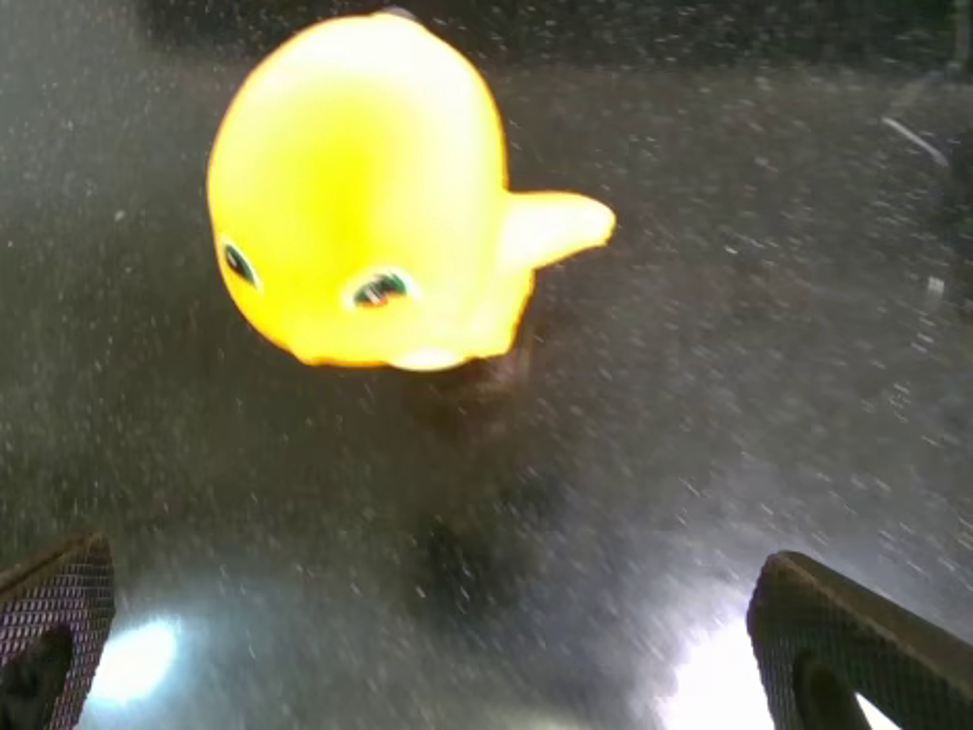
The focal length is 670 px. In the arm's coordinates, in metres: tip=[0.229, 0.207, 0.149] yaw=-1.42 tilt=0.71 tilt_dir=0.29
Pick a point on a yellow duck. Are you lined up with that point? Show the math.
Yellow duck: at (362, 198)
Spot straight below the gripper: (470, 576)
Offset right in the picture ≈ -0.010 m
Offset up in the picture ≈ 0.071 m
Picture right, in the arm's axes = (cos(yaw), sin(yaw)) = (cos(-1.42), sin(-1.42)) = (0.150, -0.989)
Picture up, in the arm's axes = (-sin(yaw), cos(yaw)) = (0.989, 0.150)
Move = offset right × picture right + offset up × picture up = -0.010 × (0.150, -0.989) + 0.071 × (0.989, 0.150) = (0.069, 0.021) m
Target = tip + move = (0.229, 0.207) + (0.069, 0.021) = (0.298, 0.228) m
Distance to move = √(0.069² + 0.021²) = 0.072 m
Lined up (within 0.02 m)? 0.072 ≥ 0.02, so no
